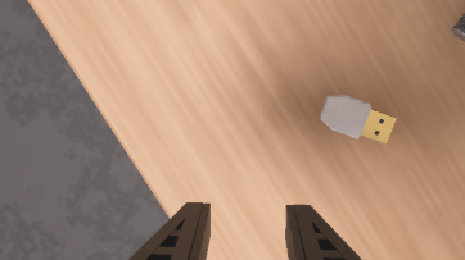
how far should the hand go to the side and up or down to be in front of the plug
Just 4.5 cm to the right and 1.2 cm up.
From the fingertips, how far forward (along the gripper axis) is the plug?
8.2 cm.
